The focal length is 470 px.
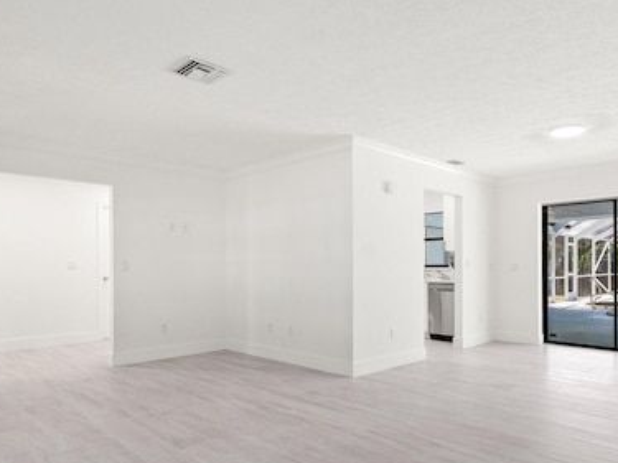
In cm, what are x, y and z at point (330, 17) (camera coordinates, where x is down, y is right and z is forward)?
(-114, 13, 257)

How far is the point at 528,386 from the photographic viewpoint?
4.23 meters

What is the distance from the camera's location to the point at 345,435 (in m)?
3.10

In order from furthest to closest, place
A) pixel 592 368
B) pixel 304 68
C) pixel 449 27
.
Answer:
1. pixel 592 368
2. pixel 304 68
3. pixel 449 27

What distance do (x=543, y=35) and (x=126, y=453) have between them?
356 cm

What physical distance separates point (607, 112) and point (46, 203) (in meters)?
7.42

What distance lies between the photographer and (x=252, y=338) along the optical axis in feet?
20.4

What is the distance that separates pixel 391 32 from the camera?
270 cm

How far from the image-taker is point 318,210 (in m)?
5.32

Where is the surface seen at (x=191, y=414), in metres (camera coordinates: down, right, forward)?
(1.46, -0.91, 3.69)

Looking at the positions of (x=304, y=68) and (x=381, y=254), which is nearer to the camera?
(x=304, y=68)

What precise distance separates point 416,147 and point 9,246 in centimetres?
591

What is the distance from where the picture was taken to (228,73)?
3.34 metres

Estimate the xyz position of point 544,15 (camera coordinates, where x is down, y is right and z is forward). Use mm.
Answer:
(-1144, 1261, 2460)

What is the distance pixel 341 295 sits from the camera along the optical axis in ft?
16.3

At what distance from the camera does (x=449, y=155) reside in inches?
222

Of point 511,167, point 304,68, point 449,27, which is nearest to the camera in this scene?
point 449,27

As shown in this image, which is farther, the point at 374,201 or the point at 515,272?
the point at 515,272

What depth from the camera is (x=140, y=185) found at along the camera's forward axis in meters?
6.07

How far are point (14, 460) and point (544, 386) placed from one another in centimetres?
425

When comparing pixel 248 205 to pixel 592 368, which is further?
pixel 248 205

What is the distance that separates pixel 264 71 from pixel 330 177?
2042 mm

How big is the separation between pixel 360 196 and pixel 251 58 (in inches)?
88.8
